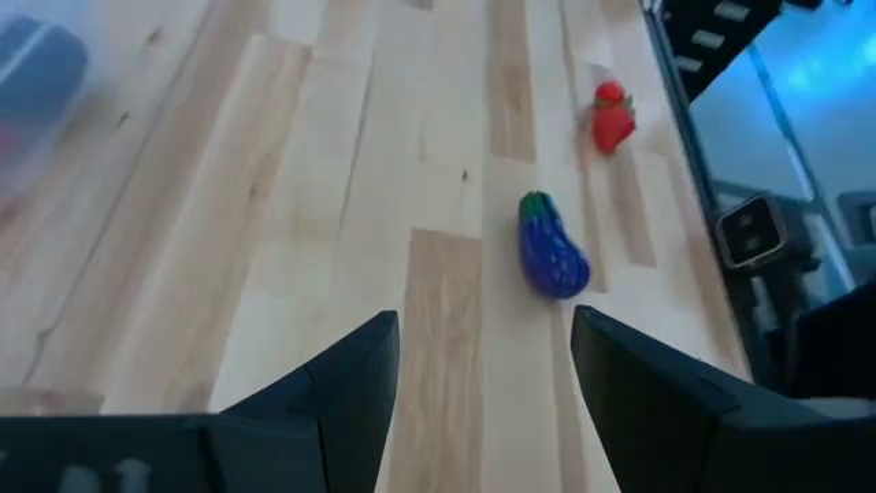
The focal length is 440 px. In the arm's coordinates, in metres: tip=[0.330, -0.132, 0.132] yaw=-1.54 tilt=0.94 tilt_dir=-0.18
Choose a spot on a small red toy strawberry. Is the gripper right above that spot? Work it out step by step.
Small red toy strawberry: at (616, 114)
Going straight down, the gripper lands at: (387, 430)
Error right in the picture ≈ 0.155 m
Error up in the picture ≈ 0.231 m
Picture right, in the arm's axes = (cos(yaw), sin(yaw)) = (cos(-1.54), sin(-1.54)) = (0.031, -1.000)
Picture up, in the arm's axes = (-sin(yaw), cos(yaw)) = (1.000, 0.031)
Move = error right × picture right + error up × picture up = 0.155 × (0.031, -1.000) + 0.231 × (1.000, 0.031) = (0.236, -0.148) m
Target = tip + move = (0.330, -0.132) + (0.236, -0.148) = (0.566, -0.280) m
Length of the move = √(0.236² + (-0.148)²) = 0.279 m
Lined up (within 0.02 m)? 0.279 ≥ 0.02, so no
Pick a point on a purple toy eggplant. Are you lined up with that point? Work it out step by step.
Purple toy eggplant: at (552, 258)
Going straight down, the gripper lands at: (387, 430)
Error right in the picture ≈ 0.084 m
Error up in the picture ≈ 0.092 m
Picture right, in the arm's axes = (cos(yaw), sin(yaw)) = (cos(-1.54), sin(-1.54)) = (0.031, -1.000)
Picture up, in the arm's axes = (-sin(yaw), cos(yaw)) = (1.000, 0.031)
Move = error right × picture right + error up × picture up = 0.084 × (0.031, -1.000) + 0.092 × (1.000, 0.031) = (0.095, -0.081) m
Target = tip + move = (0.330, -0.132) + (0.095, -0.081) = (0.425, -0.213) m
Length of the move = √(0.095² + (-0.081)²) = 0.125 m
Lined up (within 0.02 m)? 0.125 ≥ 0.02, so no
